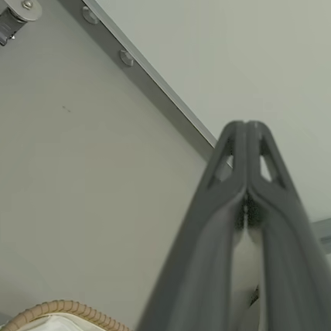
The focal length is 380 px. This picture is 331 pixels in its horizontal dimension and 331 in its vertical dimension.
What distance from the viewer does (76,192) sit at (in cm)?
59.5

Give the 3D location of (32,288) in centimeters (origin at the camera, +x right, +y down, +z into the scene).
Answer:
(-15.8, 14.8, 51.7)

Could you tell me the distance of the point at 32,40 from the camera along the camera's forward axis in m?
0.608

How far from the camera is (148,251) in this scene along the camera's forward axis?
659 millimetres

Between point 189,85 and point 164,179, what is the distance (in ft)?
0.598

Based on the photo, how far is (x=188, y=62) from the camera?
646 mm

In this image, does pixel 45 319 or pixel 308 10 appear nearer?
pixel 45 319

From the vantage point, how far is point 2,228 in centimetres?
50.9

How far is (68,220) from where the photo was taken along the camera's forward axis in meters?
0.574

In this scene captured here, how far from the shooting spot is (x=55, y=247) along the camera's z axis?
0.550m

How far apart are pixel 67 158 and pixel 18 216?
11.0 centimetres

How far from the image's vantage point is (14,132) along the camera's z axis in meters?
0.550

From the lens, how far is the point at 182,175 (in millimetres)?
771

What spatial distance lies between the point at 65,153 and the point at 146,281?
23.7 cm

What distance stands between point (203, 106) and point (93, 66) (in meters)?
0.207

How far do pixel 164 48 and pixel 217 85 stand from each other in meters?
0.113

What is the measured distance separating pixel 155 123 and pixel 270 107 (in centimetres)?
23.1

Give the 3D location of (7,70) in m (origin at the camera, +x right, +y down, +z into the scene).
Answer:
(-0.221, -0.136, 0.567)

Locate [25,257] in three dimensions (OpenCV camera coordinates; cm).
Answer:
(-16.8, 11.1, 52.0)
